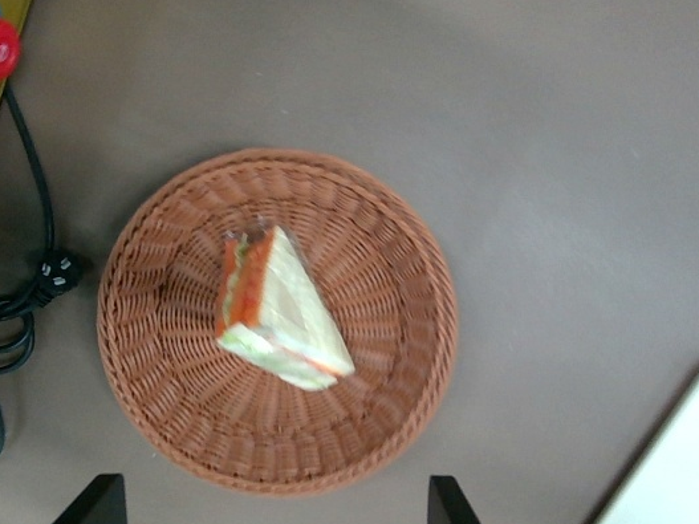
Input: Determine whether a 9.4 cm forward translation of the gripper leaves the fingertips short of the point level with the plastic-wrapped triangular sandwich seen at (x=276, y=323).
(A) No (B) Yes
Output: B
Input: gripper close to the plastic-wrapped triangular sandwich seen at (x=276, y=323): should it move right or left to line up?
(A) left (B) right
Output: A
Input: Right or left — which way should the gripper go to back away from the basket seen at (x=252, y=433)?
(A) left (B) right
Output: B
